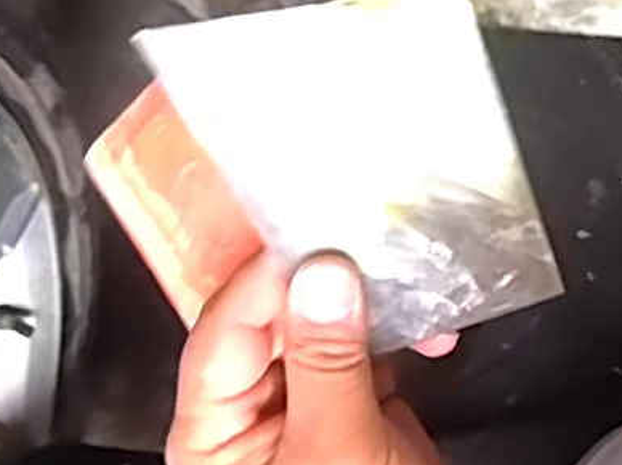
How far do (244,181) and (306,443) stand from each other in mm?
76

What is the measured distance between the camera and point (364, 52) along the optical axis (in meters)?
0.223

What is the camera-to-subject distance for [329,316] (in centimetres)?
26.6

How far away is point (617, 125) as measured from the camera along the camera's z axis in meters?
0.464

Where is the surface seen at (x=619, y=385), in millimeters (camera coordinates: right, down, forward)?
(158, 78, 469)

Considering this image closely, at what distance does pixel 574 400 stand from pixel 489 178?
260mm

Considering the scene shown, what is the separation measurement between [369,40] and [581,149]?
0.892 feet

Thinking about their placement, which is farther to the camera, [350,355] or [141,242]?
[141,242]

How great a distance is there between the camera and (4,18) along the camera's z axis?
450 millimetres

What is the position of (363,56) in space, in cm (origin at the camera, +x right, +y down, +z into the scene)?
(1.3, -4.2, 22.5)

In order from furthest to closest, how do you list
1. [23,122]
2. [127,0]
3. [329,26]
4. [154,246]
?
[127,0], [23,122], [154,246], [329,26]

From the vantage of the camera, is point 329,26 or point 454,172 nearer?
point 329,26

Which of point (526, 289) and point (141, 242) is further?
point (141, 242)

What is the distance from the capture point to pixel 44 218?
1.900ft

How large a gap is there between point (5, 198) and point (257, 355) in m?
0.291

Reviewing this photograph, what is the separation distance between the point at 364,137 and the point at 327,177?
0.016 meters

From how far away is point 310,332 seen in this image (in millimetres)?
268

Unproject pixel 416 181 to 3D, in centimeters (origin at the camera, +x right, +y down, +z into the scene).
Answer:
(2.9, -1.4, 25.4)

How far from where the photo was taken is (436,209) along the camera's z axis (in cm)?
25.9

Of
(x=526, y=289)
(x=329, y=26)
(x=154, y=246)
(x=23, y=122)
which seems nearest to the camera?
(x=329, y=26)

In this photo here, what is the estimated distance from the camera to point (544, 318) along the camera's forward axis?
1.588 feet

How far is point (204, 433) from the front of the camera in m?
0.273

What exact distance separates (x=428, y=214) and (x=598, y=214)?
0.773 ft
